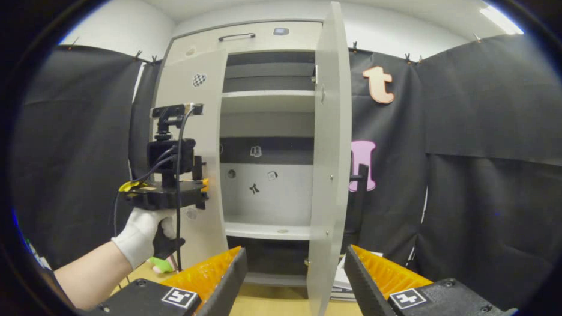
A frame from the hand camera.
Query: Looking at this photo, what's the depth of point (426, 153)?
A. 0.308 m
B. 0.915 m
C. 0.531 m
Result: B
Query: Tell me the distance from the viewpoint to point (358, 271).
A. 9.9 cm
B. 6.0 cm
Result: A
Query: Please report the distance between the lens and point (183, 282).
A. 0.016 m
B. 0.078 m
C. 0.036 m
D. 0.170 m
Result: B
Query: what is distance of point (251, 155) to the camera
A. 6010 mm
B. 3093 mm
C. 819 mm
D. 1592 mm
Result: C
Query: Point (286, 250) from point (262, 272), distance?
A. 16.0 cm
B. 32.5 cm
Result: A
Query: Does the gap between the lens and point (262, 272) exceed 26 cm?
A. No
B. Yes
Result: B
